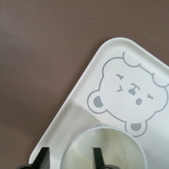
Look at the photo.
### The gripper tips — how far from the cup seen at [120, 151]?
7.4 centimetres.

